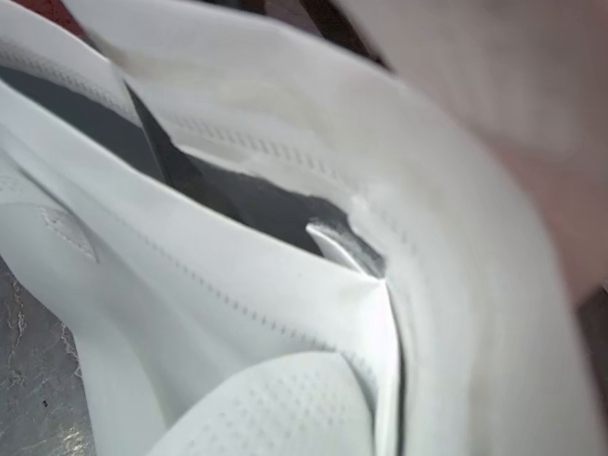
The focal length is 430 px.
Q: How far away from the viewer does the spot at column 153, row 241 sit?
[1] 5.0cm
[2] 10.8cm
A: [2]
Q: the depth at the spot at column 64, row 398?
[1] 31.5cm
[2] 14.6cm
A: [1]
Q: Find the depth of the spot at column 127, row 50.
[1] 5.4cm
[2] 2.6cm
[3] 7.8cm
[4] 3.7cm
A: [3]
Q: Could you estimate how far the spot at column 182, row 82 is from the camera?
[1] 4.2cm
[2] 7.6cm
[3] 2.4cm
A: [2]
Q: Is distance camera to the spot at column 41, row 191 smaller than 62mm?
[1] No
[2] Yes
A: [1]
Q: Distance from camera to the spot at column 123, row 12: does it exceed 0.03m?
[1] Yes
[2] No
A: [1]
